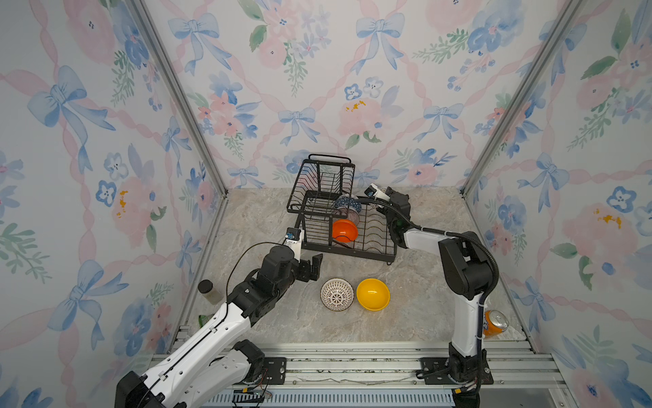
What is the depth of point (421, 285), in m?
0.931
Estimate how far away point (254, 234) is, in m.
1.072
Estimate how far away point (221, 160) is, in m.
1.131
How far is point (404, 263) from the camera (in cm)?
99.1
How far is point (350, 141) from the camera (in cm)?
106.5
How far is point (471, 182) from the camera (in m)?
1.196
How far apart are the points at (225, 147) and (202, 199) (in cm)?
24.2
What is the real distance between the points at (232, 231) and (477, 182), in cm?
113.2
